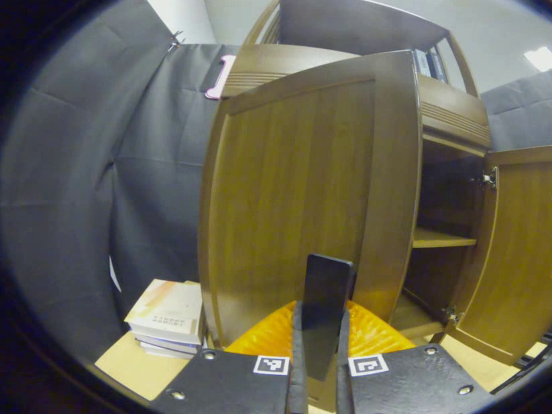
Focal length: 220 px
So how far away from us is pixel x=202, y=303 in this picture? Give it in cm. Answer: 51.4 cm.
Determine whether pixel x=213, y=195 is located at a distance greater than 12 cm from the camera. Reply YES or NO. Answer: YES.
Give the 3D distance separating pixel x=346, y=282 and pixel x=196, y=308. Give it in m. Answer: Around 0.523 m.
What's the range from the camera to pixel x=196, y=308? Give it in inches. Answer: It's about 19.0 in away.
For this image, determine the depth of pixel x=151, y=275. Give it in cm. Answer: Looks like 80.4 cm.
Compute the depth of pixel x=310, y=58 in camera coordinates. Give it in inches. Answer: Maybe 12.0 in.
